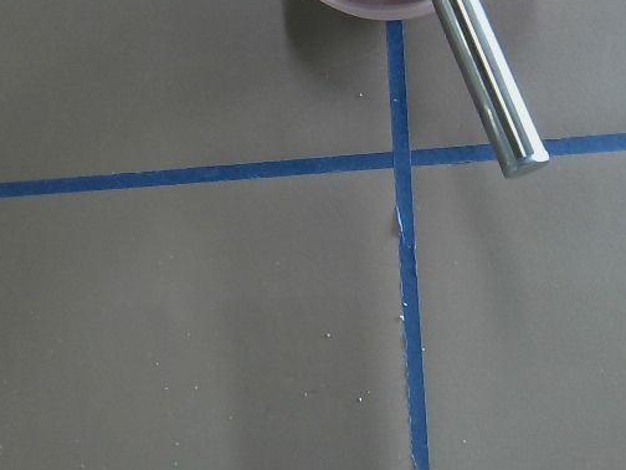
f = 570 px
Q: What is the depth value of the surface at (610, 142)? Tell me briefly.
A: 32.1 cm, roughly.
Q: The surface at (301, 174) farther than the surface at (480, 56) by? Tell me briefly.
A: 12.3 cm.
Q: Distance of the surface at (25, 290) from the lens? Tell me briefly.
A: I'd estimate 39.4 cm.
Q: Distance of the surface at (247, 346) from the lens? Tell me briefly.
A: About 36.5 cm.
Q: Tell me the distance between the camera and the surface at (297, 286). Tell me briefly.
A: Looks like 35.8 cm.
